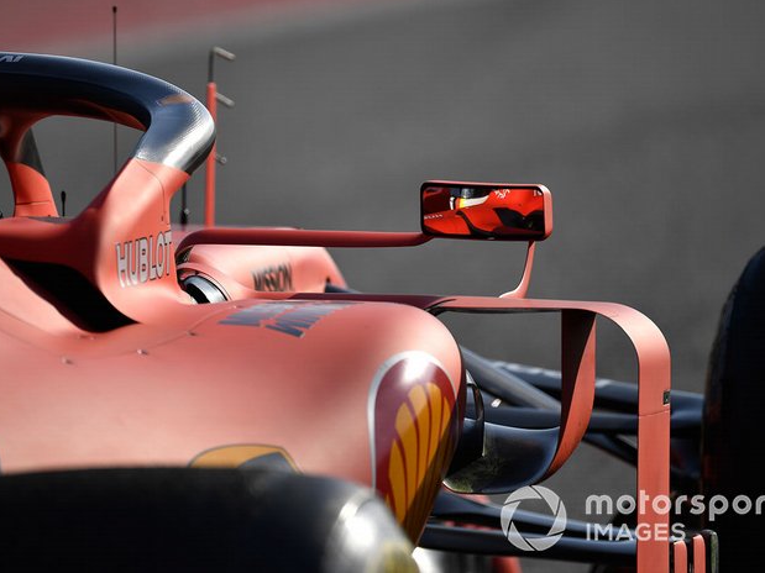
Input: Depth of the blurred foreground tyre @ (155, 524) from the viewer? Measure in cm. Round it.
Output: Approx. 189 cm
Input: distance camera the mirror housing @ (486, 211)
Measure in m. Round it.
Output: Approx. 3.04 m
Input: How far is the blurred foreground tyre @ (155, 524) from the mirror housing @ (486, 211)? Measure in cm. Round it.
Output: Approx. 127 cm
